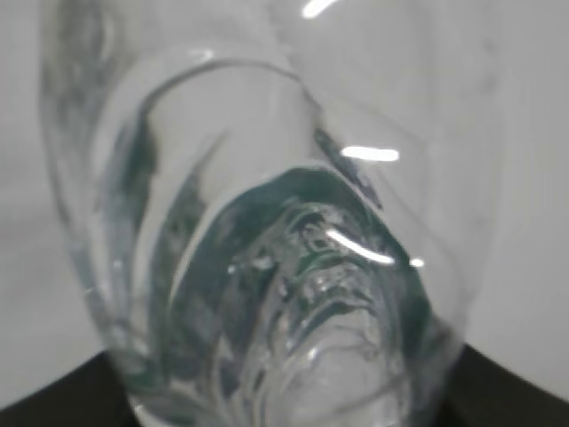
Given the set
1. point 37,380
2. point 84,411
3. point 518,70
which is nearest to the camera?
point 84,411

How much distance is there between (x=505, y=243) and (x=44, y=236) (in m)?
0.370

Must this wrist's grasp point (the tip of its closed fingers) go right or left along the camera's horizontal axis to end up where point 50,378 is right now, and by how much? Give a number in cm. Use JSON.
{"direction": "left", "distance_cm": 10.8}

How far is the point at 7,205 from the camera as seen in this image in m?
0.212

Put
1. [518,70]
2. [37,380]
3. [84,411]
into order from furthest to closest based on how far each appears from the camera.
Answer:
[518,70] → [37,380] → [84,411]

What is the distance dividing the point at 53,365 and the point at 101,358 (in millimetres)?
158

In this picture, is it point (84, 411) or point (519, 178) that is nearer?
point (84, 411)

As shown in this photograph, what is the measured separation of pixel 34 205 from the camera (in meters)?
0.222

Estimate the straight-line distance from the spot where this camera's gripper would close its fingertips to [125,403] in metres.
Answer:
0.062

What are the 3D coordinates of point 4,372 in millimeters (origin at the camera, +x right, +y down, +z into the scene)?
(-121, 75, 188)

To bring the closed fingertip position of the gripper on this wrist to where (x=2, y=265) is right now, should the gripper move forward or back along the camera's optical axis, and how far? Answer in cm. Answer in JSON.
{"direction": "forward", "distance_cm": 8.0}

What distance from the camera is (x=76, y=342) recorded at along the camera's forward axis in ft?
0.714

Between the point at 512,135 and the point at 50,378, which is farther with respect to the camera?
the point at 512,135

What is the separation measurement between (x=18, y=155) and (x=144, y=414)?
0.659 ft

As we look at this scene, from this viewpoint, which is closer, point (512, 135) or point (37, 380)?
point (37, 380)

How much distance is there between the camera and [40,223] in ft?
0.729

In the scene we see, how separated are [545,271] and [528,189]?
3.06 inches

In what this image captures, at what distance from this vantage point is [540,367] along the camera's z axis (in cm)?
41.7

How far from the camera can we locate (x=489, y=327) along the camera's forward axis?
1.361ft

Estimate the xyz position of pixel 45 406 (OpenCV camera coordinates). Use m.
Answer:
(-0.034, 0.030, 0.062)

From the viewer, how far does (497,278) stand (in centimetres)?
40.7

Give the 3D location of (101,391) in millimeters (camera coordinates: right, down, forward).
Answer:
(-28, 29, 67)

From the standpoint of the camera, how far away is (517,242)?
0.401 m

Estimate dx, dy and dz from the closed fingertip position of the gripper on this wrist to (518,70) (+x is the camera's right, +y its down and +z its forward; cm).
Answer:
(19.9, -13.4, 25.4)

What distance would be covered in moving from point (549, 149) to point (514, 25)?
0.111 m

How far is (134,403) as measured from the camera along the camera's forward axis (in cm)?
6.5

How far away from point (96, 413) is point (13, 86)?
226mm
